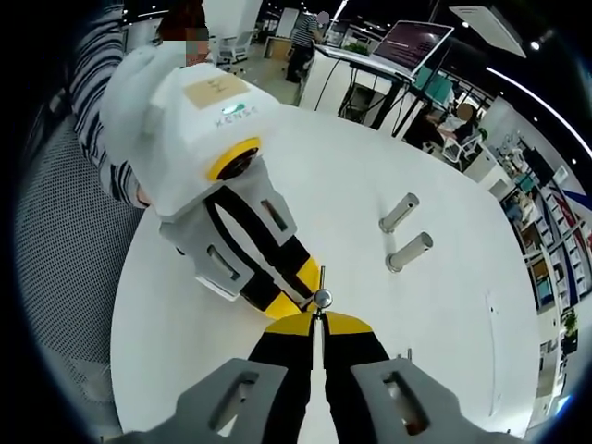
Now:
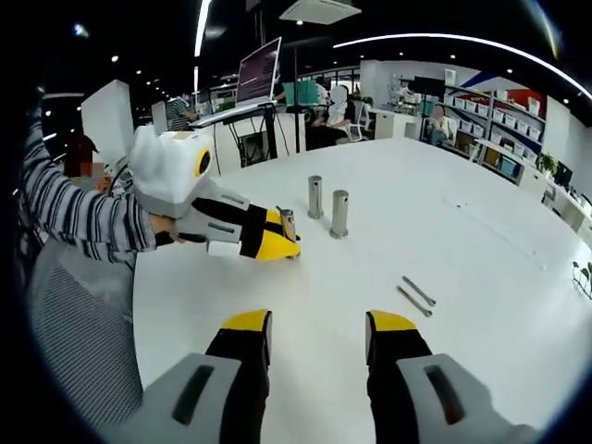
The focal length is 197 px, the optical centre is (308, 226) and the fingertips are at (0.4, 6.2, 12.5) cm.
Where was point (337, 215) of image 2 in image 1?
[406, 251]
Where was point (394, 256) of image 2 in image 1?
[417, 324]
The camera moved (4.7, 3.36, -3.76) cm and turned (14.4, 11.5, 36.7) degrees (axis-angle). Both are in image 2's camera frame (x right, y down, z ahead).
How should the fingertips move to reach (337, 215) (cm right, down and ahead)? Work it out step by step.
Match in image 1: (406, 251)
Lens distortion: too large to triangulate
Depth ≈ 25.1 cm
Right of the camera = (x - centre x) * depth / focal length = (337 - 308) * 25.1 / 197 = 3.7 cm
Down from the camera = (y - centre y) * depth / focal length = (215 - 226) * 25.1 / 197 = -1.4 cm
Offset = (right, down, depth) - fingertips = (3.7, -1.4, 25.1) - (0.4, 6.2, 12.5) = (3.3, -7.6, 12.6) cm
Between the fingers? no
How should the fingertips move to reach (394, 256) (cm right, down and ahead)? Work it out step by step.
Match in image 1: (417, 324)
Lens distortion: large, but it mostly cancels out here
Without the rotation = (417, 324) rotated by (-14.4, -11.5, -36.7) degrees = (431, 297)
Parallax in y = 297 - 256 = 41 px
Pixels from centre = 297 - 226 = 71 px
Depth = (focal length * move down - pixels from centre * move ahead) / parallax = (197 * 3.36 - 71 * (-3.76)) / 41 = (661.92 - (-266.96)) / 41 = 928.88 / 41 = 22.7 cm
Right of the camera ≈ 10.8 cm
Down from the camera ≈ 3.8 cm
Offset = (right, down, depth) - fingertips = (10.8, 3.8, 22.7) - (0.4, 6.2, 12.5) = (10.4, -2.4, 10.2) cm
Between the fingers? no
